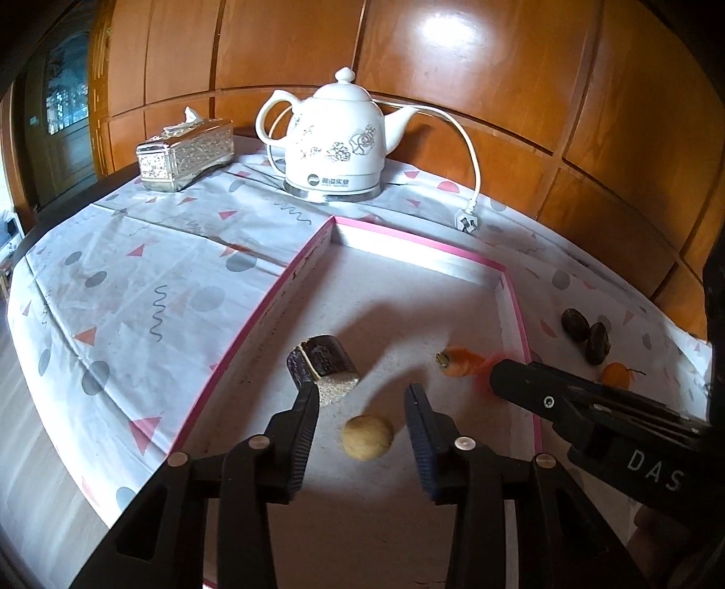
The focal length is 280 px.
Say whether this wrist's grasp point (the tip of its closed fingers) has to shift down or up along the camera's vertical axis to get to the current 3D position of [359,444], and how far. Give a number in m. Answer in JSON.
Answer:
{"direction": "down", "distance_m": 0.029}

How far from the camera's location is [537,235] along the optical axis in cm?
40.9

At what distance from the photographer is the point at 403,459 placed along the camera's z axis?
0.465 ft

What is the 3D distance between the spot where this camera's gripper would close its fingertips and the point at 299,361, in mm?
36

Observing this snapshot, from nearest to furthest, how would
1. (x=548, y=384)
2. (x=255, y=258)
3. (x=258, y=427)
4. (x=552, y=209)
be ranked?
(x=548, y=384) < (x=258, y=427) < (x=255, y=258) < (x=552, y=209)

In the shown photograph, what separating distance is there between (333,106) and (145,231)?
0.955 ft

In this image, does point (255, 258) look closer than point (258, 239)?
Yes

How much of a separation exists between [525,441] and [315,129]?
390 mm

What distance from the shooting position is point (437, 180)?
41.1 cm

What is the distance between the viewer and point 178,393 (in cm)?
14.6

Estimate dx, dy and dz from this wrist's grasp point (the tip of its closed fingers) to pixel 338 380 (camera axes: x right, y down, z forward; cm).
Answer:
(-1.1, -0.1, 1.0)

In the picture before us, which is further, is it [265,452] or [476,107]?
[476,107]

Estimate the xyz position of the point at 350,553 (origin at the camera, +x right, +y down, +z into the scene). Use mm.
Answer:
(-5, 118, 101)

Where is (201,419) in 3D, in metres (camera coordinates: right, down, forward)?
(-0.080, 0.052, 0.117)

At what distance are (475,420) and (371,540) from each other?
0.101 metres

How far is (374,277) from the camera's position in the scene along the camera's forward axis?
24.9 cm

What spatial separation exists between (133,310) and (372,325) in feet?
0.681

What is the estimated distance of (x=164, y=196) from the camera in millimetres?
341

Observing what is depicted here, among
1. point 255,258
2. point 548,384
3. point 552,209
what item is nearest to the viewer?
point 548,384

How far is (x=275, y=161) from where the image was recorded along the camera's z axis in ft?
1.404

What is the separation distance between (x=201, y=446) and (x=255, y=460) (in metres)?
0.077

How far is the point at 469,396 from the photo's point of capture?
6.96 inches

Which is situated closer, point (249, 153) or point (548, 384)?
point (548, 384)

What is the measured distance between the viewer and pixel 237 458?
2.69 inches

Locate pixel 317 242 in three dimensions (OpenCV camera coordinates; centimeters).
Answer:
(-3.8, -6.6, 24.3)

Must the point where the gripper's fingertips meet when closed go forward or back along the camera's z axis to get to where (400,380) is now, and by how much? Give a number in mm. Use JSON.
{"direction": "forward", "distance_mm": 48}
